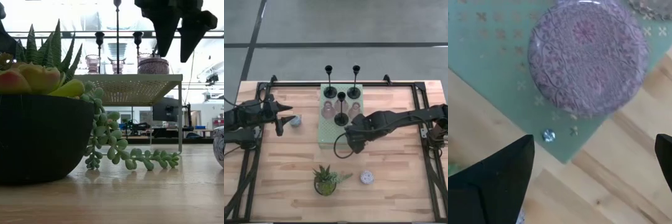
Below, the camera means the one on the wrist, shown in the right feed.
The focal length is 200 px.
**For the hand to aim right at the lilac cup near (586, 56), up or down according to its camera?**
Up

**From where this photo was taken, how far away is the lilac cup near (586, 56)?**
About 4.0 inches

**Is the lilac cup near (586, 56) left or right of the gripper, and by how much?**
Left 0.3 inches

